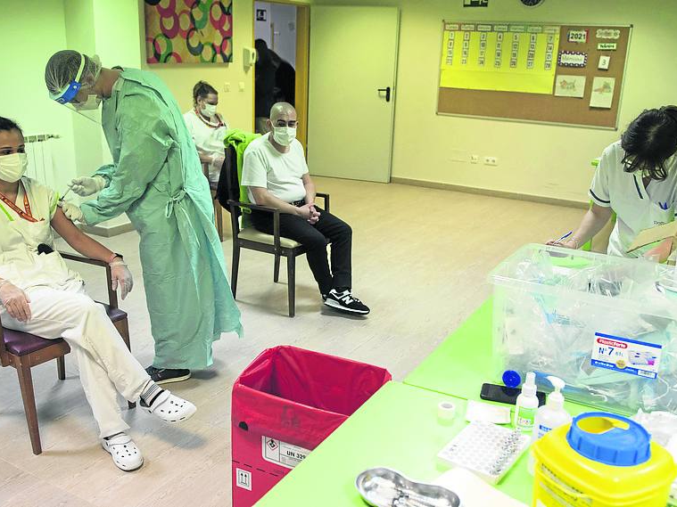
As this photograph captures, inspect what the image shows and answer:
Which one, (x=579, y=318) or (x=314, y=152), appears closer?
(x=579, y=318)

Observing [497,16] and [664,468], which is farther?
[497,16]

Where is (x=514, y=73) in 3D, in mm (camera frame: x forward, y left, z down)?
(6712, -1692, -1735)

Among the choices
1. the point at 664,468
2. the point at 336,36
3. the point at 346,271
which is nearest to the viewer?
the point at 664,468

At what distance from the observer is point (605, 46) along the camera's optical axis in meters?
6.27

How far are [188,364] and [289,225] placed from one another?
109 cm

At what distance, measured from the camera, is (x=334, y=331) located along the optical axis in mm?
3611

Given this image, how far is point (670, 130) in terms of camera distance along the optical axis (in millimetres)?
2280

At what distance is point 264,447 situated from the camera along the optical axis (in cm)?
174

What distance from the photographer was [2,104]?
4.56 m

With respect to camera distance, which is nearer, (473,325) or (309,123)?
(473,325)

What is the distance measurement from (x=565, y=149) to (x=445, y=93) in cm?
133

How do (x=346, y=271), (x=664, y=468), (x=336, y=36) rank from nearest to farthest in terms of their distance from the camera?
(x=664, y=468) → (x=346, y=271) → (x=336, y=36)

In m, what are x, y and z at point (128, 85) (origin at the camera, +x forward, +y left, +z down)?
(2.67, 0.80, -0.64)

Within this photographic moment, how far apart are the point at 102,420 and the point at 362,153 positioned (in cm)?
560

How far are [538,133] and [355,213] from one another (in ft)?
6.74

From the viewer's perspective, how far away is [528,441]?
4.66 ft

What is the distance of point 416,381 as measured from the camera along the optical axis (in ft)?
5.53

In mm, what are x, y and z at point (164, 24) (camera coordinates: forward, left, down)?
(5402, 1348, -1777)

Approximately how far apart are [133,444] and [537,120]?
540 centimetres

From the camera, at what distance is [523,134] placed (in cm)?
685

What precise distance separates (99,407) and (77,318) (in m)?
0.33

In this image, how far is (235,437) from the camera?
5.82 ft
